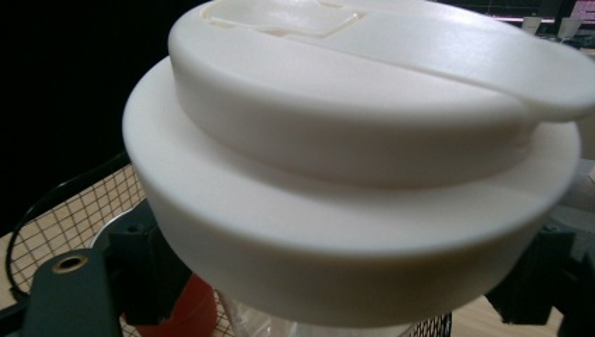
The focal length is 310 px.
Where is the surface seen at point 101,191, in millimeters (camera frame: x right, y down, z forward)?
(-343, 41, 533)

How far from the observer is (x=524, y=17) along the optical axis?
1.66 m

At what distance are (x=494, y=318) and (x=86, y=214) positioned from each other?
1.898ft

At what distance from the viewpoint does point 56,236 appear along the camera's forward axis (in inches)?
17.23

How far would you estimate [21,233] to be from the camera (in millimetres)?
444

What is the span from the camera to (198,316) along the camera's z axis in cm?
26.7

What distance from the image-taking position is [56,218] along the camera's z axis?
1.542ft

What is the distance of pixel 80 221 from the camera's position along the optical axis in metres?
0.46

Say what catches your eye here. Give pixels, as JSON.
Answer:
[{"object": "white lid", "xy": [351, 141]}]

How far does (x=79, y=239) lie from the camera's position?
0.43 m

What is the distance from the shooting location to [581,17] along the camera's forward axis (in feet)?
5.20

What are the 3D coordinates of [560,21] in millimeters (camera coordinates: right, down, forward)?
(1405, -780, 1618)
